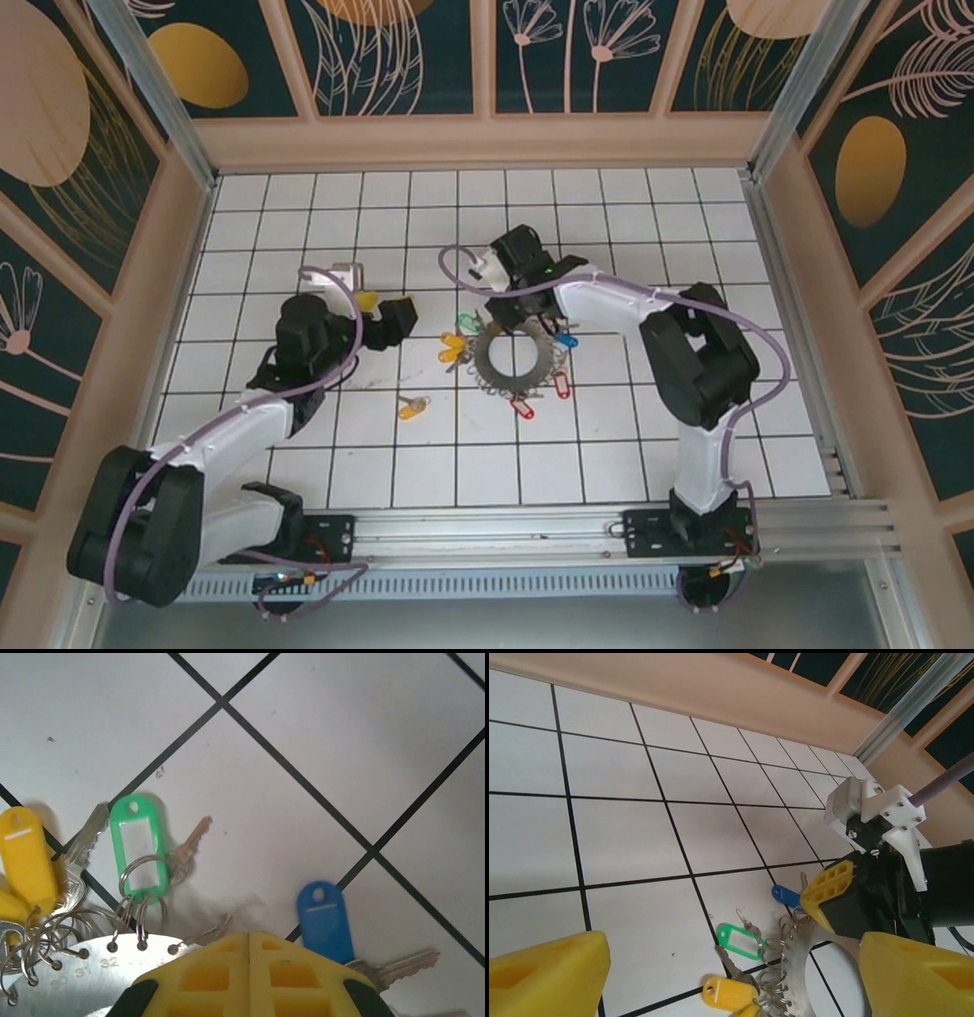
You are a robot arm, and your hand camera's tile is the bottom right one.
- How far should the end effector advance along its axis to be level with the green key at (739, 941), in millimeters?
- Something like 134 millimeters.
